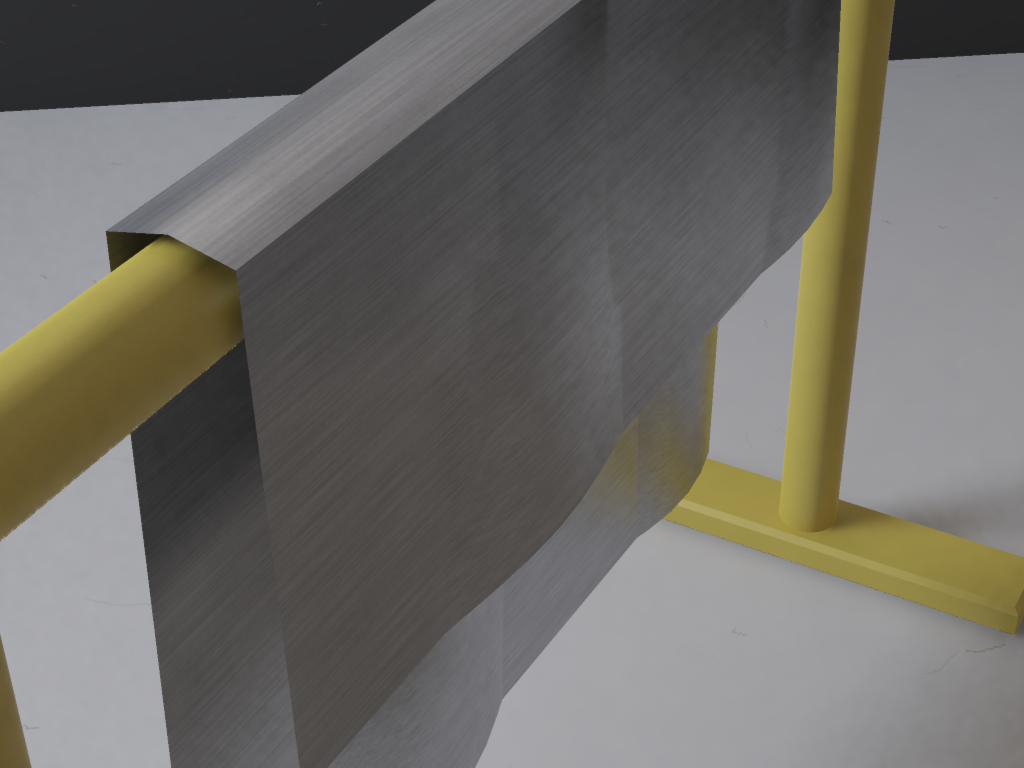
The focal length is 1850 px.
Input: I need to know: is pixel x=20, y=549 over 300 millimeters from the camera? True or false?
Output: true
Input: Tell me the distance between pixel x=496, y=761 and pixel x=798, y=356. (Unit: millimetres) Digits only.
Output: 164
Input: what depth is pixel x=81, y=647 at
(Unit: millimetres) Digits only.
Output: 617
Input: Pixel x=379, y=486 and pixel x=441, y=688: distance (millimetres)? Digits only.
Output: 124
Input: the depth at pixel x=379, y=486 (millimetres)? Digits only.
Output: 324
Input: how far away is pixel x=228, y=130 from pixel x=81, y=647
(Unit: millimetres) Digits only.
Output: 372
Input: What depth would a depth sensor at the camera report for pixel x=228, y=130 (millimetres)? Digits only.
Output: 921
